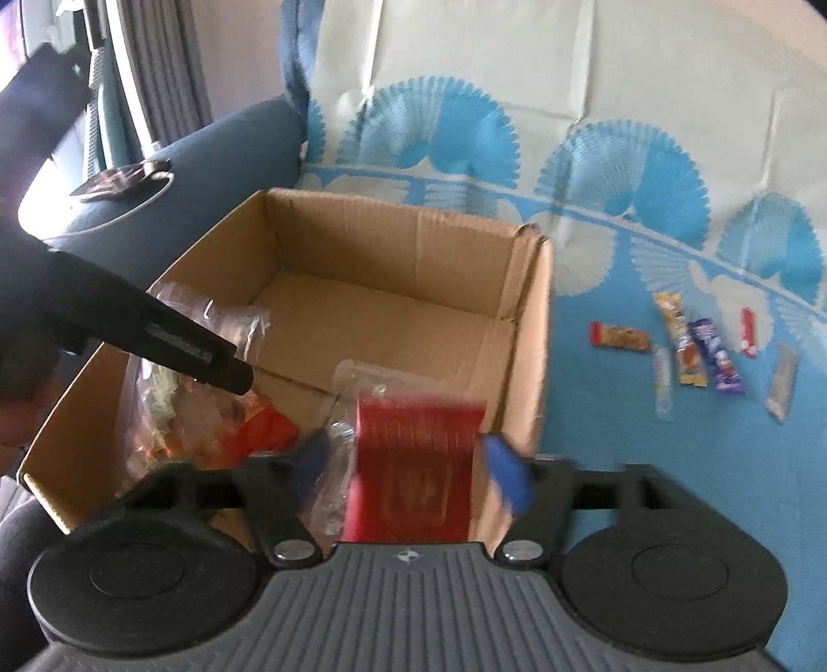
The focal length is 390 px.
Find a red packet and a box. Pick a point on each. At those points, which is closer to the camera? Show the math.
Red packet: at (409, 493), depth ≈ 12.7 cm
Box: at (438, 295), depth ≈ 37.2 cm
Compare the depths: 12.7 < 37.2
Closer to the camera: red packet
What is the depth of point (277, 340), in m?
0.347
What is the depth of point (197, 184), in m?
0.378
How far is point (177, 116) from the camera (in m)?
0.701
